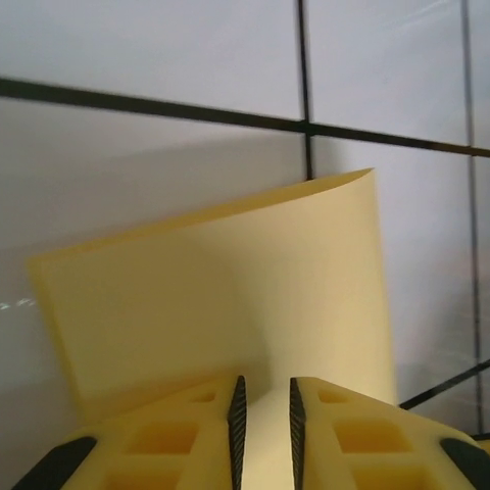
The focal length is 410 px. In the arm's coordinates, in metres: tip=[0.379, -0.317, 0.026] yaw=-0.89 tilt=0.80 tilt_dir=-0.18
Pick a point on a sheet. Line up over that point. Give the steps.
Sheet: pixel (244, 287)
Going straight down, the gripper lands at: (236, 380)
Error right in the image ≈ 0.002 m
Error up in the image ≈ 0.024 m
Image right, in the arm's axes = (cos(yaw), sin(yaw)) = (cos(-0.89), sin(-0.89)) = (0.629, -0.777)
Image up, in the arm's axes = (-sin(yaw), cos(yaw)) = (0.777, 0.629)
Move = error right · image right + error up · image up = 0.002 · (0.629, -0.777) + 0.024 · (0.777, 0.629) = (0.020, 0.014) m
Target = tip + move = (0.379, -0.317) + (0.020, 0.014) = (0.399, -0.303) m
Length of the move = √(0.020² + 0.014²) = 0.024 m
Lined up before the move (within 0.02 m)? 0.024 ≥ 0.02, so no
